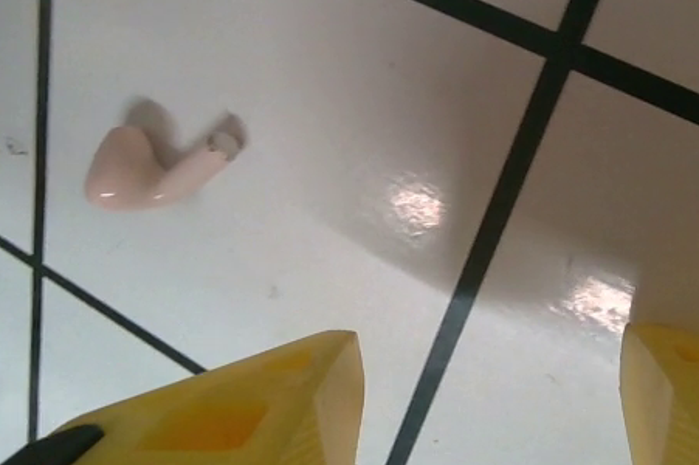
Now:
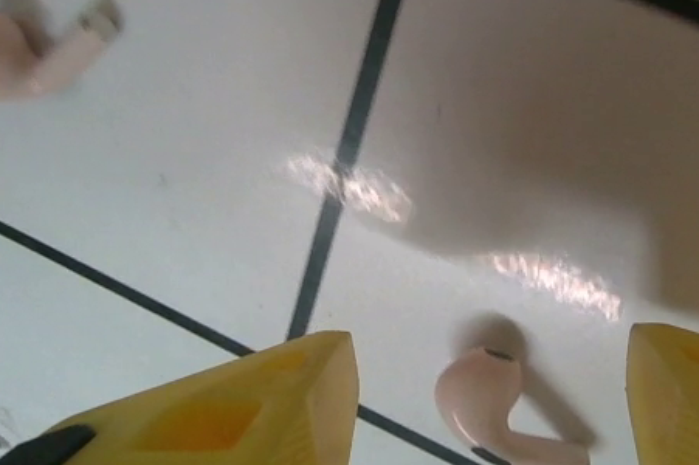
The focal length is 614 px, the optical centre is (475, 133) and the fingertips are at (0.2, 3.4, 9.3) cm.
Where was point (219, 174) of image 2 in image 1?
[332, 292]
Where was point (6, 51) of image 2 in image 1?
[136, 163]
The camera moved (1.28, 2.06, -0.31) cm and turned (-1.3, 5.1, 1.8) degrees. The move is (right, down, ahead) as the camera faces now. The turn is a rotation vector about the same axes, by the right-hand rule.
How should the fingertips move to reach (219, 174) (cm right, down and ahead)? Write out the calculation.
In image 1: (332, 292)
Lens distortion: small
With the camera's turn undone = (332, 292) rotated by (1.3, -5.1, -1.8) degrees = (279, 286)
Disparity in y = 286 - 174 = 112 px
Pixels from centre = 286 - 133 = 153 px
Depth = (focal length × move down - pixels from centre × move ahead) / disparity = (614 × 2.06 - 153 × (-0.31)) / 112 = (1264.84 - (-47.43)) / 112 = 1312.27 / 112 = 11.7 cm
Right of the camera = (x - centre x) × depth / focal length = (219 - 475) × 11.7 / 614 = -4.9 cm
Down from the camera = (y - centre y) × depth / focal length = (174 - 133) × 11.7 / 614 = 0.8 cm
Offset = (right, down, depth) - fingertips = (-4.9, 0.8, 11.7) - (0.2, 3.4, 9.3) = (-5.1, -2.6, 2.4) cm
Between the fingers? no
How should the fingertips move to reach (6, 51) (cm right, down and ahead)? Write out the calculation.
In image 1: (136, 163)
Lens distortion: small
With the camera's turn undone = (136, 163) rotated by (1.3, -5.1, -1.8) degrees = (62, 162)
Disparity in y = 162 - 51 = 111 px
Pixels from centre = 162 - 133 = 29 px
Depth = (focal length × move down - pixels from centre × move ahead) / disparity = (614 × 2.06 - 29 × (-0.31)) / 111 = (1264.84 - (-8.99)) / 111 = 1273.83 / 111 = 11.5 cm
Right of the camera = (x - centre x) × depth / focal length = (6 - 475) × 11.5 / 614 = -8.8 cm
Down from the camera = (y - centre y) × depth / focal length = (51 - 133) × 11.5 / 614 = -1.5 cm
Offset = (right, down, depth) - fingertips = (-8.8, -1.5, 11.5) - (0.2, 3.4, 9.3) = (-9.0, -4.9, 2.2) cm
Between the fingers? no
